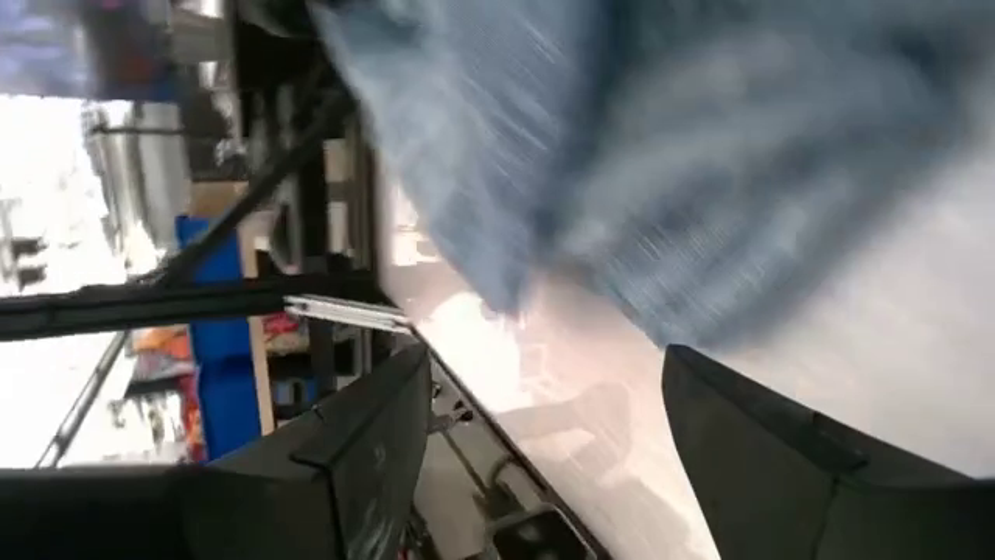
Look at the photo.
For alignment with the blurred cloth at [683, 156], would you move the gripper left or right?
right
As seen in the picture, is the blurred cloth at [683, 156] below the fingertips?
no
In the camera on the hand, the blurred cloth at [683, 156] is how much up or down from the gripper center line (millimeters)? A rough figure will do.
up: 36 millimetres
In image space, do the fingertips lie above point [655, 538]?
yes
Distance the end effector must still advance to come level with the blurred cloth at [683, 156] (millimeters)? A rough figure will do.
80 millimetres
